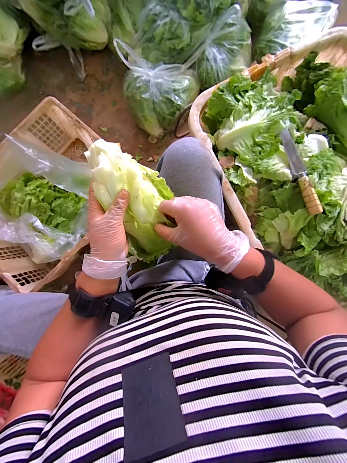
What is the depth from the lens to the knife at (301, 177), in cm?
41.1
